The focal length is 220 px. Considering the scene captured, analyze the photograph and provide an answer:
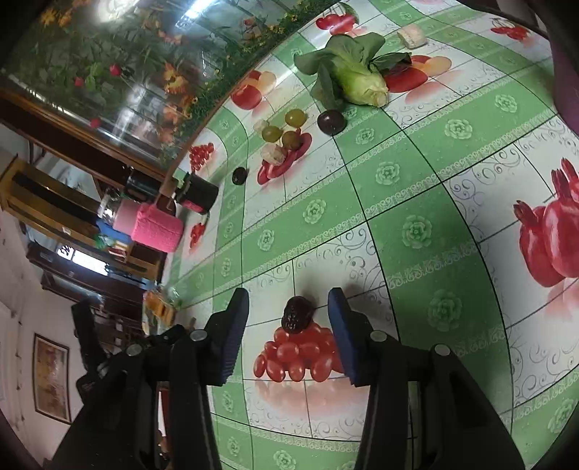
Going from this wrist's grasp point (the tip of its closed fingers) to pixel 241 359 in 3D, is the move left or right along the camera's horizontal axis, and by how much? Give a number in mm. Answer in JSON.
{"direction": "left", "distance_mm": 41}

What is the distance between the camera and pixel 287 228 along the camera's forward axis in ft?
0.648

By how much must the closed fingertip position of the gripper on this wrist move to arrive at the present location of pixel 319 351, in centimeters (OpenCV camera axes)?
(2.0, 3.6, 0.1)

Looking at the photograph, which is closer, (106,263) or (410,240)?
(410,240)

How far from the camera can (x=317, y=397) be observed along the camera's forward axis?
11.6cm

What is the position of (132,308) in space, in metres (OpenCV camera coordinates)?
(-2.686, 1.215, 3.060)

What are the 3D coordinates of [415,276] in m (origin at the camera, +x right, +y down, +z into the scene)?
(0.071, 0.021, 0.107)

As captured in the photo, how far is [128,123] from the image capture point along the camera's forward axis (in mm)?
932

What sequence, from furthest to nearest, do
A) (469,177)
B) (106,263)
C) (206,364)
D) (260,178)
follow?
(106,263) > (260,178) > (469,177) > (206,364)

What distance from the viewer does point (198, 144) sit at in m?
0.417

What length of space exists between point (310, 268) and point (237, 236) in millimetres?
122

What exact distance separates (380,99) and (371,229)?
0.402 ft

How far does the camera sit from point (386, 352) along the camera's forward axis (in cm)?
6.3

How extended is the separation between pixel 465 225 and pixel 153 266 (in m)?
2.302

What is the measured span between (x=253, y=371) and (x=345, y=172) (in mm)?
182

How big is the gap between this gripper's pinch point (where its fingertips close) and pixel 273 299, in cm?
5.1

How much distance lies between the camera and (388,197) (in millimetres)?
137

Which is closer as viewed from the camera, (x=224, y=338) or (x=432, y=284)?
(x=224, y=338)

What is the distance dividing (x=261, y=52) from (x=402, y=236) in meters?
1.125

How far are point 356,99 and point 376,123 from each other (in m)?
0.032

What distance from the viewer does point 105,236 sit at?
1.427 meters

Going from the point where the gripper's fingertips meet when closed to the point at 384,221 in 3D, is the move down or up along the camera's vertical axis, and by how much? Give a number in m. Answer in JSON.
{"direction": "up", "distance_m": 0.047}

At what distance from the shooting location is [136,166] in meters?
1.109

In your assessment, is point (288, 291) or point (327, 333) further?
point (288, 291)

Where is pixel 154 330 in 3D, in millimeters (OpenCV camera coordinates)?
(-246, 172, 334)

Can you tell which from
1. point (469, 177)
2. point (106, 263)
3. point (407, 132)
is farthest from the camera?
point (106, 263)

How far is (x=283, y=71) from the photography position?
0.960 ft
